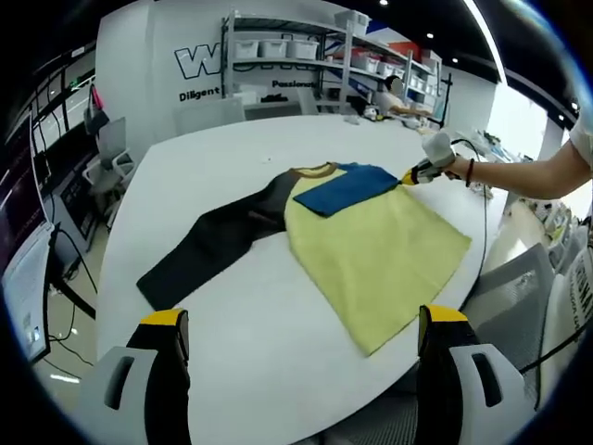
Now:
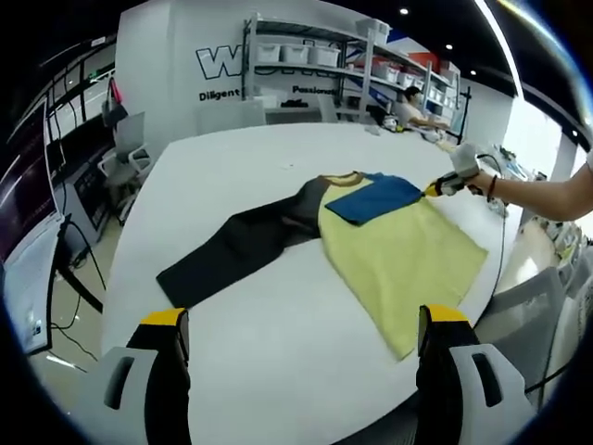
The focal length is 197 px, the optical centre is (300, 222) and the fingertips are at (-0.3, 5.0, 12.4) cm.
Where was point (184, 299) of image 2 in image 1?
[164, 302]
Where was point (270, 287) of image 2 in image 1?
[238, 284]
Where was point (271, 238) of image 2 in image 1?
[239, 235]
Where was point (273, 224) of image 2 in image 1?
[240, 221]
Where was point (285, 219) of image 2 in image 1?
[252, 213]
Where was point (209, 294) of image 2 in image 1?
[185, 295]
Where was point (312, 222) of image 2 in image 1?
[278, 216]
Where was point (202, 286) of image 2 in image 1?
[178, 287]
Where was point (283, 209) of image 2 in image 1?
[250, 204]
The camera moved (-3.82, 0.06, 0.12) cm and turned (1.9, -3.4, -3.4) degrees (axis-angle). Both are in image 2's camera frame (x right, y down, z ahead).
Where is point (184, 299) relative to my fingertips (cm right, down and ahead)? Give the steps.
Same point in image 1: (164, 302)
Lens distortion: too large to triangulate
Depth by eye ≈ 22.9 cm
Right of the camera ≈ -16.5 cm
Down from the camera ≈ 10.9 cm
From the fingertips = (right, down, depth) − fingertips = (-16.5, 10.9, 22.9) − (-0.3, 5.0, 12.4) = (-16.2, 5.9, 10.5) cm
Would closing now pinch that exact spot? no
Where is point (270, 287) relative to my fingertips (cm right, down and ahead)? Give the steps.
Same point in image 1: (238, 284)
Lens distortion: too large to triangulate
Depth by eye ≈ 26.2 cm
Right of the camera ≈ -4.3 cm
Down from the camera ≈ 9.1 cm
From the fingertips = (right, down, depth) − fingertips = (-4.3, 9.1, 26.2) − (-0.3, 5.0, 12.4) = (-4.0, 4.1, 13.8) cm
Would closing now pinch that exact spot? no
